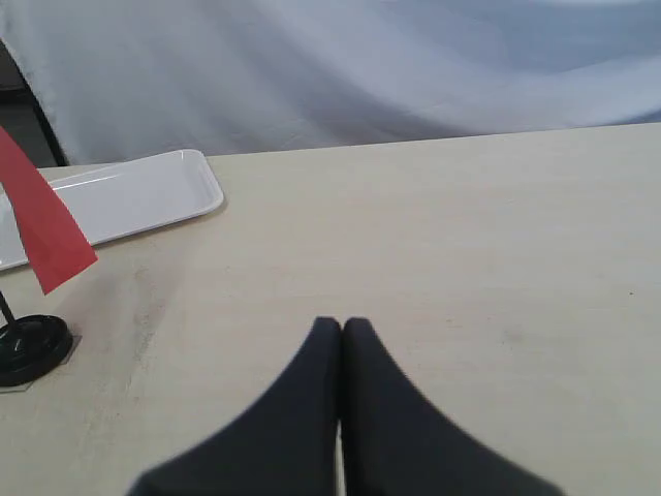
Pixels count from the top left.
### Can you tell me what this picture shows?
A black gripper points over a mostly empty pale tabletop, with a white tray, a red piece and a round black base at the left, and a bluish-white sheet behind.

### Say the depth of the point at [380, 79].
108.9 centimetres

### Tell me the distance from the viewpoint to the point at [235, 100].
111.6 centimetres

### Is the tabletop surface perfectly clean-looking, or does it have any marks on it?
It is mostly plain, with a few faint darker smudges.

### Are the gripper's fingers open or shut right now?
The gripper looks closed, with its two black fingers together.

### I'd like the distance from the camera to the tray at [134, 193].
61.9 centimetres

### Straight-line distance, the tray at [134, 193] to the point at [639, 17]?
104.6 centimetres

